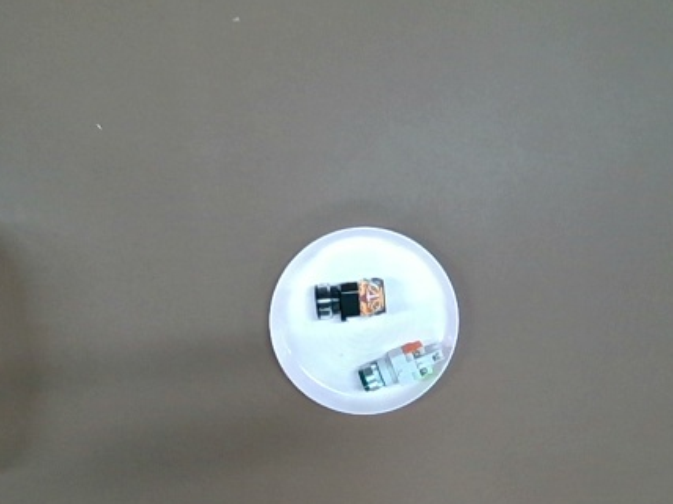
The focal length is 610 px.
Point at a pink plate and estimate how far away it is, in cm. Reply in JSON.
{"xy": [312, 372], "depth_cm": 61.4}
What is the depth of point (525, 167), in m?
0.59
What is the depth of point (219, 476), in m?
0.64
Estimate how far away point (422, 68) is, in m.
0.58
